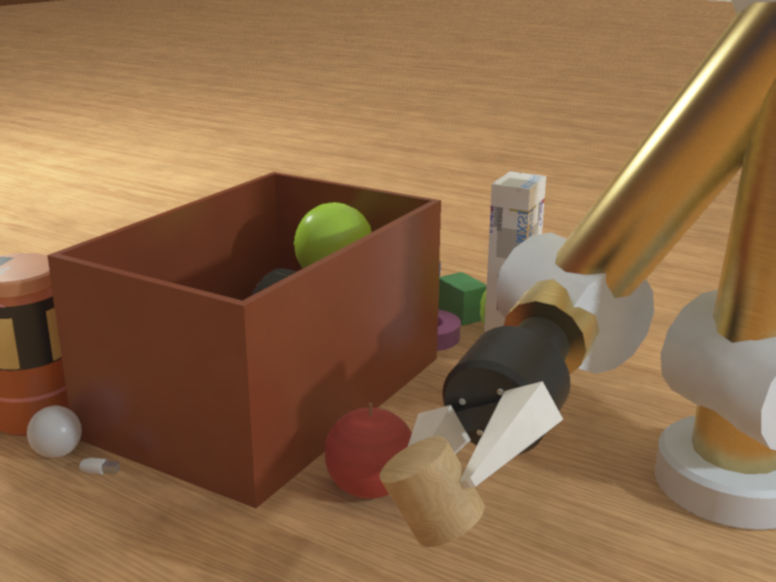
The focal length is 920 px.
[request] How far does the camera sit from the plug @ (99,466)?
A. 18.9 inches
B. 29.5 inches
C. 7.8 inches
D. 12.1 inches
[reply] B
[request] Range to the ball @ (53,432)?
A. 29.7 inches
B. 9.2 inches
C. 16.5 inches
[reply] A
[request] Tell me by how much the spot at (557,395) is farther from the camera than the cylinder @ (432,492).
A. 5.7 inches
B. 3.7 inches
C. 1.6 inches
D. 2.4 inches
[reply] B
